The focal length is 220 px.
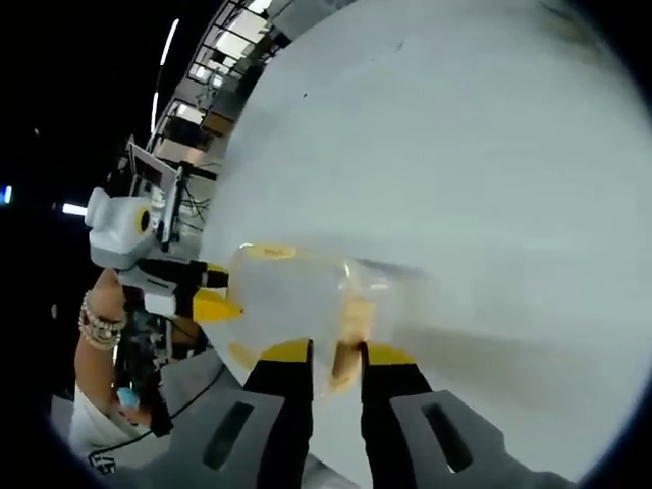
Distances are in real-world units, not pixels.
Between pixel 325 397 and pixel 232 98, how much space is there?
539.8 centimetres

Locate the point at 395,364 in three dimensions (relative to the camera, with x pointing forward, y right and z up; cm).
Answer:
(8.2, 2.7, -5.1)

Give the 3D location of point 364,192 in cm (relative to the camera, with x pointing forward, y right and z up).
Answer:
(21.7, 3.1, 5.9)

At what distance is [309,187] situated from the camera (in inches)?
11.05

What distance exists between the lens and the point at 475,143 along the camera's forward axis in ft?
0.465

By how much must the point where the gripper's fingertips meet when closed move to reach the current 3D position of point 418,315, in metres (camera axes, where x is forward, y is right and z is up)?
(0.031, 0.056, 0.002)

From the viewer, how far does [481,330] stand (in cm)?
12.2

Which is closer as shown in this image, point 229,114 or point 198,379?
point 198,379

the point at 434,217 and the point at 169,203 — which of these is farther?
the point at 169,203

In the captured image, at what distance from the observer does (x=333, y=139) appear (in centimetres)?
26.7

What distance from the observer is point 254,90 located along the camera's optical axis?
2.356 feet

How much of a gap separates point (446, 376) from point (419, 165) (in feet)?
0.599

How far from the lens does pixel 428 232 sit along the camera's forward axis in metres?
0.165

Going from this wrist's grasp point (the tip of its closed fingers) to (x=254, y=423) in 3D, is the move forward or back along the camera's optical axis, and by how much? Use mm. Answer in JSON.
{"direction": "back", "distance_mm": 85}

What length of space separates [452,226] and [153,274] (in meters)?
0.301

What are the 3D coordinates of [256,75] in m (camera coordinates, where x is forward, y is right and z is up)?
(3.421, -1.729, 3.836)

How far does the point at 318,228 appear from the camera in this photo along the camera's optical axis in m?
0.255

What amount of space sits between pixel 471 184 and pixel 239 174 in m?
0.520

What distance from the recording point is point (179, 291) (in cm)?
16.0

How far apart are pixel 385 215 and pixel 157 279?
0.235m

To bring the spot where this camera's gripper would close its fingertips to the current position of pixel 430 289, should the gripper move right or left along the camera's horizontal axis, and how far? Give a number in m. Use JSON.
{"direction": "right", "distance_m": 0.064}

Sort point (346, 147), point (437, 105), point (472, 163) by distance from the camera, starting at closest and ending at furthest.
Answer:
point (472, 163) < point (437, 105) < point (346, 147)

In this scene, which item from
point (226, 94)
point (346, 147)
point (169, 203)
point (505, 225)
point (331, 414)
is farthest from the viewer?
point (226, 94)

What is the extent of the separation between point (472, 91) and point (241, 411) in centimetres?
28.4

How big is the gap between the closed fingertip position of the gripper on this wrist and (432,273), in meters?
0.081

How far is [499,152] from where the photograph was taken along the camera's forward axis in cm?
12.6

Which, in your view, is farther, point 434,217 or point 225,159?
point 225,159
